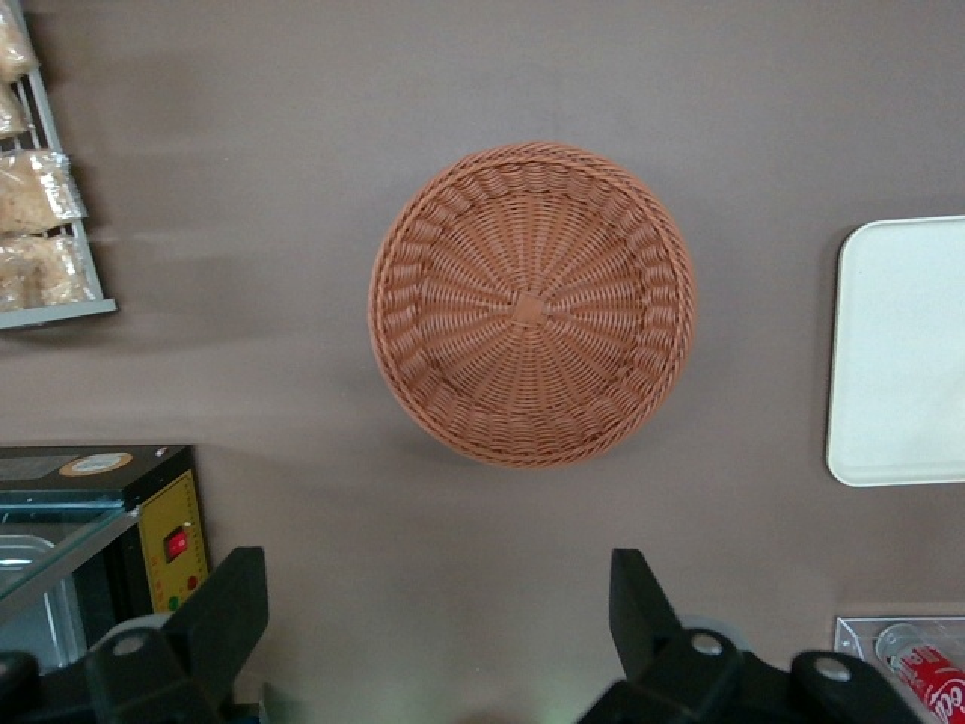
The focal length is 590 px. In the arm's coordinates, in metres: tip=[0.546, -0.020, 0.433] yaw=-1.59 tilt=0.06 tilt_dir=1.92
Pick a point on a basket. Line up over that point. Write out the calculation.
Basket: at (531, 294)
Spot straight below the gripper: (495, 343)
Error right in the image: about 0.035 m
Error up in the image: about 0.048 m
Image right, in the arm's axes = (cos(yaw), sin(yaw)) = (cos(-1.59), sin(-1.59)) = (-0.019, -1.000)
Image up, in the arm's axes = (-sin(yaw), cos(yaw)) = (1.000, -0.019)
Move = error right * image right + error up * image up = 0.035 * (-0.019, -1.000) + 0.048 * (1.000, -0.019) = (0.047, -0.036) m
Target = tip + move = (0.546, -0.020) + (0.047, -0.036) = (0.593, -0.056) m
Length of the move = sqrt(0.047^2 + (-0.036)^2) = 0.059 m
Lined up before moving (within 0.02 m)? 0.059 >= 0.02, so no
